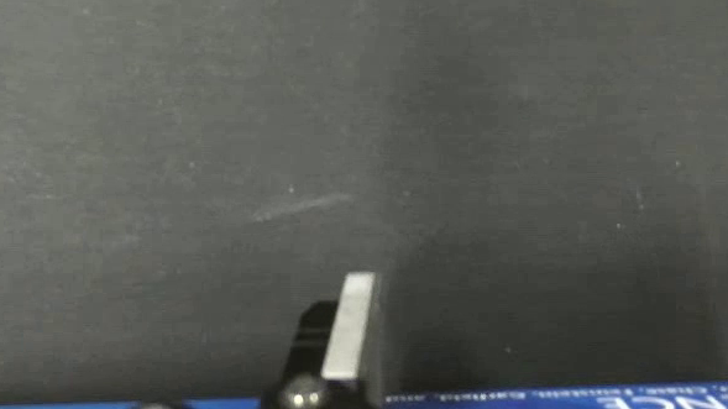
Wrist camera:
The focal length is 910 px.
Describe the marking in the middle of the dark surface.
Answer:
a faint, pale streak
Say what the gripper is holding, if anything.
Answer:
nothing visible
How far away does the black mat at x=534, y=67 sit from the point where this was shot? [metres]
Answer:
0.183 meters.
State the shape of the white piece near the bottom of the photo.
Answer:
It is a narrow, slightly slanted rectangular strip.
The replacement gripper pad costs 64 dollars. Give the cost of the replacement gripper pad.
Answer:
64 dollars
